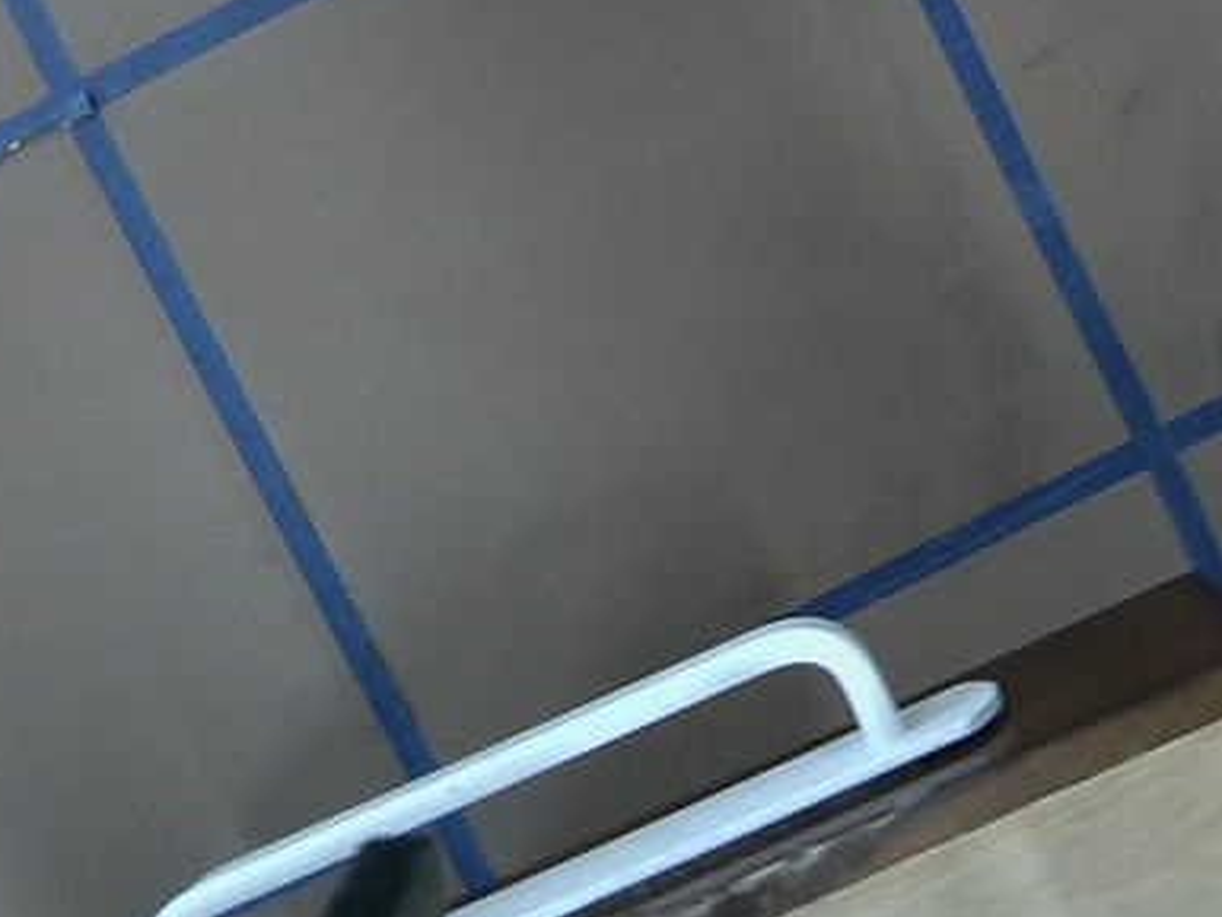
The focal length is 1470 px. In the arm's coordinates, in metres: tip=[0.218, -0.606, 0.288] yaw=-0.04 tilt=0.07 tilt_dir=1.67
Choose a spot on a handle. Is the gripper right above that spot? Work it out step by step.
Handle: at (889, 740)
Spot straight below the gripper: (825, 487)
Gap right in the picture ~ 0.009 m
Gap up in the picture ~ -0.031 m
Picture right, in the arm's axes = (cos(yaw), sin(yaw)) = (cos(-0.04), sin(-0.04)) = (0.999, -0.040)
Picture up, in the arm's axes = (-sin(yaw), cos(yaw)) = (0.040, 0.999)
Move = gap right * picture right + gap up * picture up = 0.009 * (0.999, -0.040) + (-0.031) * (0.040, 0.999) = (0.008, -0.031) m
Target = tip + move = (0.218, -0.606) + (0.008, -0.031) = (0.226, -0.637) m
Length of the move = sqrt(0.008**2 + (-0.031)**2) = 0.032 m
Lined up (within 0.02 m)? 0.032 >= 0.02, so no
